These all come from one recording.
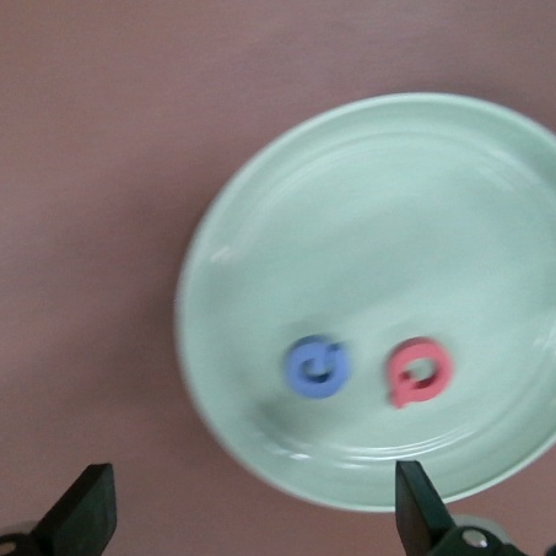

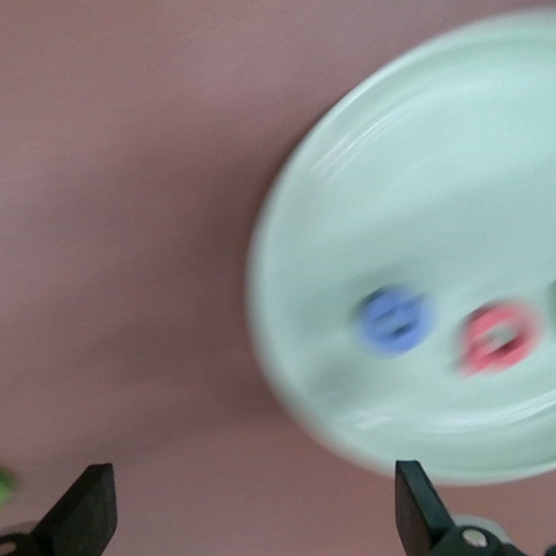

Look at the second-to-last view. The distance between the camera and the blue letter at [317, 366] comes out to 23 cm.
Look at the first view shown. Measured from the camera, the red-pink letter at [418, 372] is 24 cm away.
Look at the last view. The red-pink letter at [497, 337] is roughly 4 cm across.
